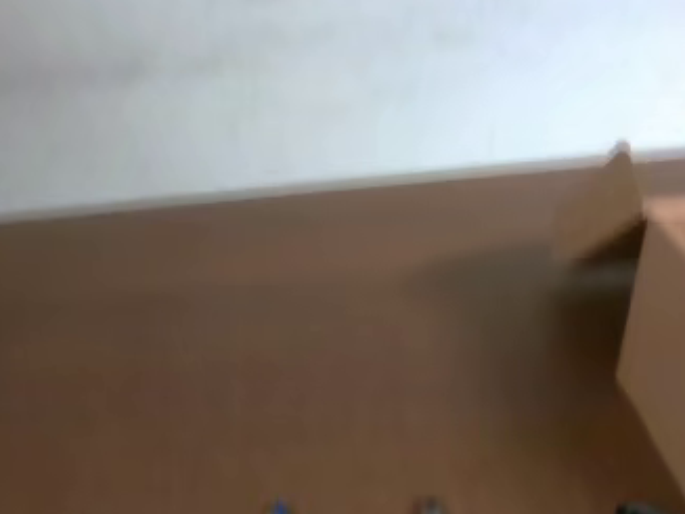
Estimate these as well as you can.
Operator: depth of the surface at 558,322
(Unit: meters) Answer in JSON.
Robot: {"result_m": 0.426}
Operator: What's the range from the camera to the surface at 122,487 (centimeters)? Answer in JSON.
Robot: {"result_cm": 33.1}
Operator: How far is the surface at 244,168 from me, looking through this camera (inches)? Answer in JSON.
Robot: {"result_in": 24.7}
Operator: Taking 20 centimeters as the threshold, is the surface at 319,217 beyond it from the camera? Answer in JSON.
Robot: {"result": true}
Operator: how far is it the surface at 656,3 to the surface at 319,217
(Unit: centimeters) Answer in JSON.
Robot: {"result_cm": 31.5}
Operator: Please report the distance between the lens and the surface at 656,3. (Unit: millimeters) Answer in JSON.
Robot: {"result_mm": 574}
